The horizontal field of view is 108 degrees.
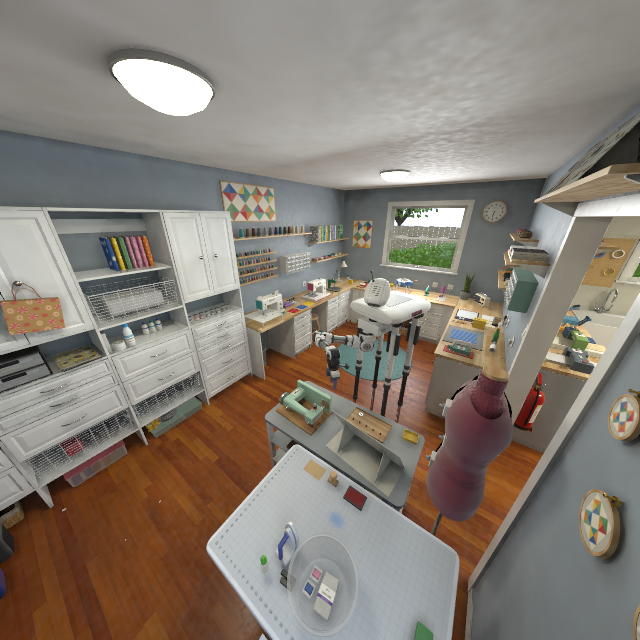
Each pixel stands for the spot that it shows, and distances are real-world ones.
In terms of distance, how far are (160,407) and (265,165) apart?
2698 mm

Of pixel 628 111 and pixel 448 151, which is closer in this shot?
pixel 628 111

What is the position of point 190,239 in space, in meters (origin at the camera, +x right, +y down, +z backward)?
(-1.178, -0.733, -2.102)

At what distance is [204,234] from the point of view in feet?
7.189

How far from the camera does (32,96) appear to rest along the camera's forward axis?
100.9 centimetres

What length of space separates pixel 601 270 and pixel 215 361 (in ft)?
16.354

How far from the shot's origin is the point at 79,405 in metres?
1.738

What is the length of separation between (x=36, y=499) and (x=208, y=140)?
301.5 cm

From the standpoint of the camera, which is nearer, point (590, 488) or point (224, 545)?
point (590, 488)

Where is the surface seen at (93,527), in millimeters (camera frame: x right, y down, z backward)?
(-1612, 1477, -1645)

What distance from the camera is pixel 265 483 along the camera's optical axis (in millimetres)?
1221

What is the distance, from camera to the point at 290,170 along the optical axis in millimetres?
2622

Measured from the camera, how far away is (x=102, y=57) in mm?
757

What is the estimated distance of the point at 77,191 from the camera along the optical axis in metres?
1.721

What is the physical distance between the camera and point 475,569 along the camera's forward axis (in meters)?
1.347

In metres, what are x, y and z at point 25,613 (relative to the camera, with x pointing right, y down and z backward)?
(-1.643, 1.637, -1.289)

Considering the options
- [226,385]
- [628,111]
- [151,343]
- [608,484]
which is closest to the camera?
[608,484]

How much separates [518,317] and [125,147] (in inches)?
145.21

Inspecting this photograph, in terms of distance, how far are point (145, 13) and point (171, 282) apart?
1.784m

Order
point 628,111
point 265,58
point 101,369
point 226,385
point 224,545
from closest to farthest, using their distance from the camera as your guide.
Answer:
point 265,58, point 224,545, point 628,111, point 101,369, point 226,385

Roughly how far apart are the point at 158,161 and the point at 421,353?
4039 mm

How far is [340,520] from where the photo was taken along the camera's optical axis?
42.26 inches

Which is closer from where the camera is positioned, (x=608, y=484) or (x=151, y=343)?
(x=608, y=484)
